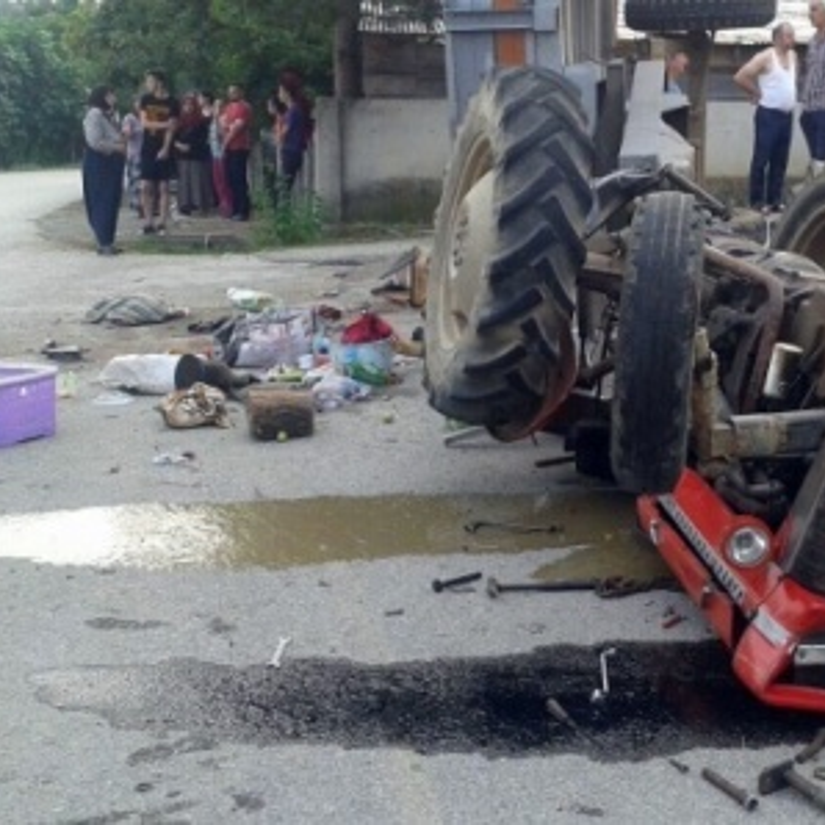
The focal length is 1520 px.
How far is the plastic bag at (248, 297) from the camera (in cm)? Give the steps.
Edges: (225, 294), (276, 304)
Physical size ≈ 39.5 cm
Size in the image = √((276 - 225)² + (304 - 294)²) = 52 px
Distance from the camera = focal length · physical size / size in the image = 1520 · 39.5 / 52 = 1154.6 cm
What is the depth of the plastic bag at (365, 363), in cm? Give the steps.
Edges: (335, 362), (395, 362)
Physical size ≈ 35.0 cm
Size in the image = 395 - 335 = 60 px
Distance from the camera = focal length · physical size / size in the image = 1520 · 35.0 / 60 = 886.7 cm
